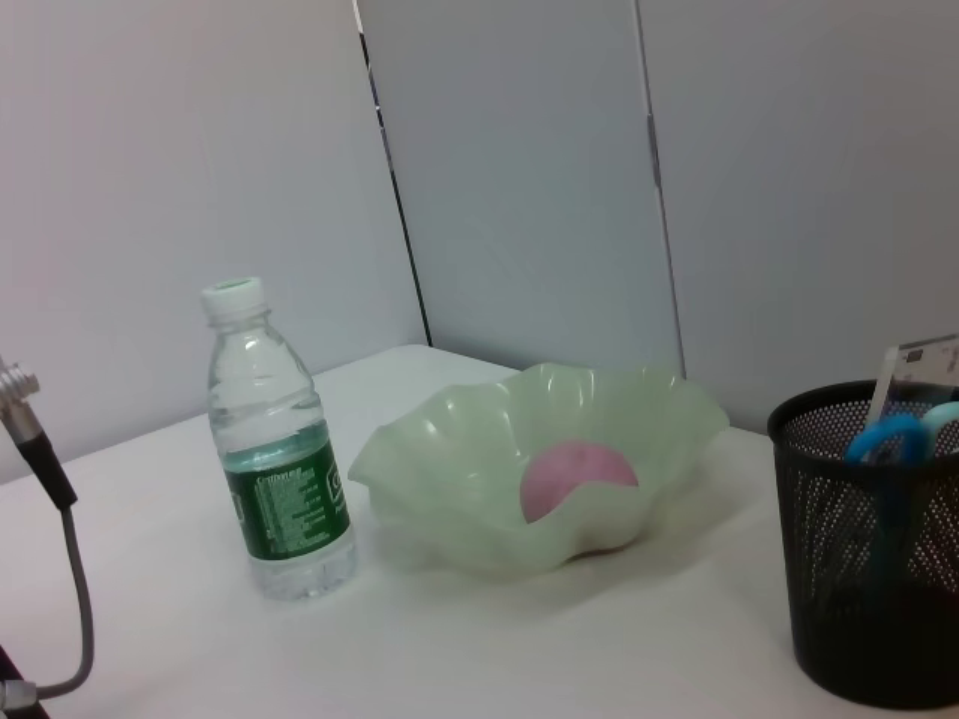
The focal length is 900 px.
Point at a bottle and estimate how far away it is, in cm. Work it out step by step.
Pixel: (277, 444)
Endpoints: (230, 282), (313, 595)
Apparent span = √((313 − 230)² + (595 − 282)²) = 324 px
True span ≈ 17.7 cm
Distance = focal length × true span ÷ apparent span = 900 × 17.7 ÷ 324 = 49.2 cm
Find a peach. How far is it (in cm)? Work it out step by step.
Pixel: (579, 477)
Endpoints: (521, 491), (622, 456)
Apparent span = √((622 − 521)² + (491 − 456)²) = 107 px
True span ≈ 5.9 cm
Distance = focal length × true span ÷ apparent span = 900 × 5.9 ÷ 107 = 49.6 cm
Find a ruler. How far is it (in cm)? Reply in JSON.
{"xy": [919, 367], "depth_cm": 30.2}
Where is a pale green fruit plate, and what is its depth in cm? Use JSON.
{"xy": [450, 463], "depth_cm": 58.9}
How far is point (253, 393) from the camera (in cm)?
47.7
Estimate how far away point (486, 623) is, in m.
0.449
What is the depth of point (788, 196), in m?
0.528
